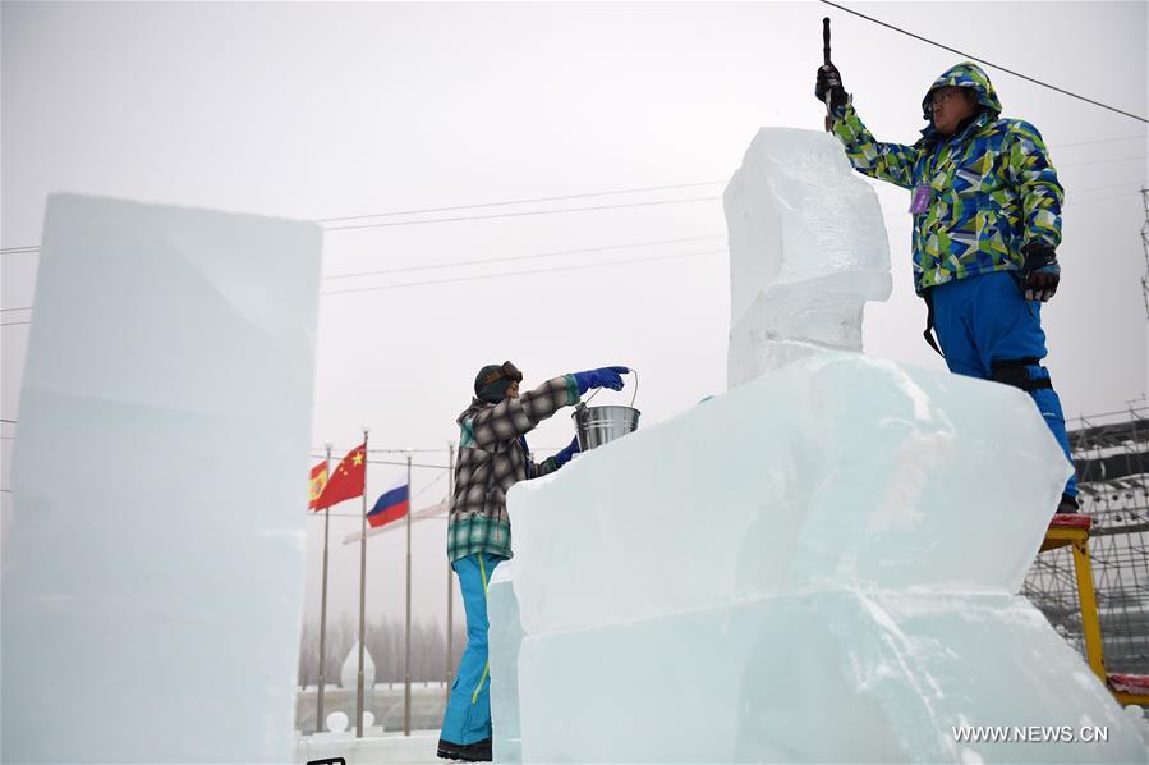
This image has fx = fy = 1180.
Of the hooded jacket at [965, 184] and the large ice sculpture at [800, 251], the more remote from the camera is the hooded jacket.
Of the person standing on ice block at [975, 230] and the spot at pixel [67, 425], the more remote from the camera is the person standing on ice block at [975, 230].
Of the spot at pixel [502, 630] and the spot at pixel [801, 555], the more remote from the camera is the spot at pixel [502, 630].
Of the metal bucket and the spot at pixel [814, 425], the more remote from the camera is the metal bucket.
